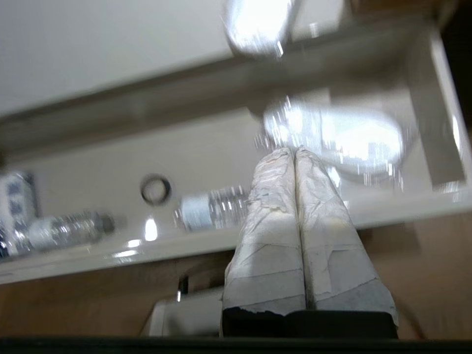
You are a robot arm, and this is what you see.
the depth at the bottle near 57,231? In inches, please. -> Around 26.6 inches.
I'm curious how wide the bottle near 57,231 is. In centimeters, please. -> I'd put it at 6.6 centimeters.
